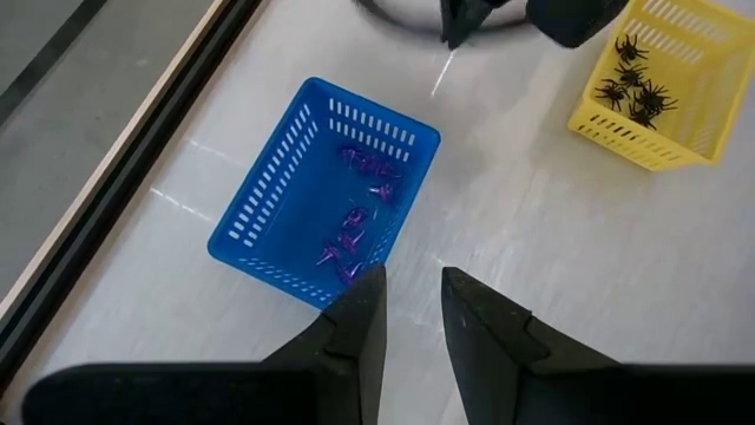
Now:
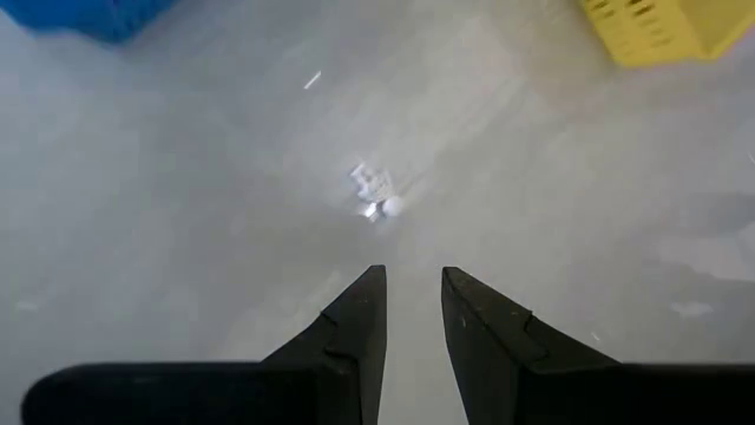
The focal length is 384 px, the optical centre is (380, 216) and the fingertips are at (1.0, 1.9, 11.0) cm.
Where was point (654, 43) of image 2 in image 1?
[669, 158]
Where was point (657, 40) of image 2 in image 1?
[671, 157]
